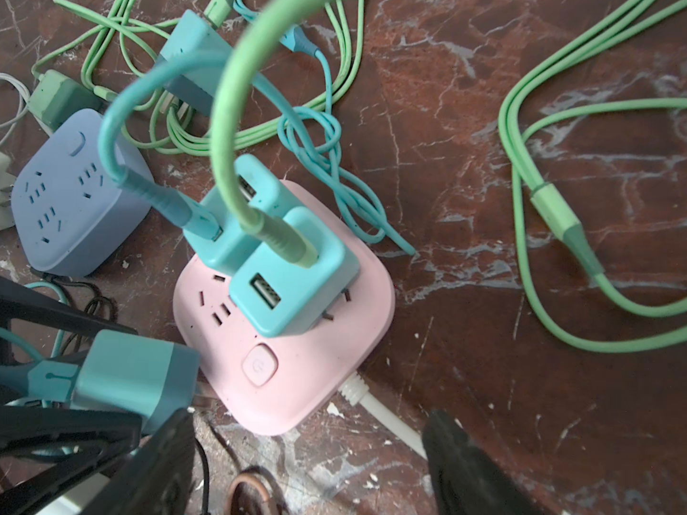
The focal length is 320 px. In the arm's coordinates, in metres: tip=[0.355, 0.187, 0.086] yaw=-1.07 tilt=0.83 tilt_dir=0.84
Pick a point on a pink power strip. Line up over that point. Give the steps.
Pink power strip: at (273, 379)
Spot straight below the gripper: (339, 398)
Offset right in the picture ≈ -0.030 m
Offset up in the picture ≈ 0.007 m
Picture right, in the arm's axes = (cos(yaw), sin(yaw)) = (cos(-1.07), sin(-1.07)) = (0.480, -0.877)
Picture up, in the arm's axes = (-sin(yaw), cos(yaw)) = (0.877, 0.480)
Move = offset right * picture right + offset up * picture up = -0.030 * (0.480, -0.877) + 0.007 * (0.877, 0.480) = (-0.008, 0.030) m
Target = tip + move = (0.355, 0.187) + (-0.008, 0.030) = (0.347, 0.217) m
Length of the move = sqrt((-0.008)^2 + 0.030^2) = 0.031 m
Already lined up (within 0.02 m)? 0.031 >= 0.02, so no
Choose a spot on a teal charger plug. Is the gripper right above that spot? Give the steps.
Teal charger plug: at (223, 252)
Spot straight below the gripper: (339, 398)
Offset right in the picture ≈ -0.029 m
Offset up in the picture ≈ 0.050 m
Picture right, in the arm's axes = (cos(yaw), sin(yaw)) = (cos(-1.07), sin(-1.07)) = (0.480, -0.877)
Picture up, in the arm's axes = (-sin(yaw), cos(yaw)) = (0.877, 0.480)
Move = offset right * picture right + offset up * picture up = -0.029 * (0.480, -0.877) + 0.050 * (0.877, 0.480) = (0.030, 0.049) m
Target = tip + move = (0.355, 0.187) + (0.030, 0.049) = (0.385, 0.236) m
Length of the move = sqrt(0.030^2 + 0.049^2) = 0.057 m
Lined up (within 0.02 m)? 0.057 >= 0.02, so no
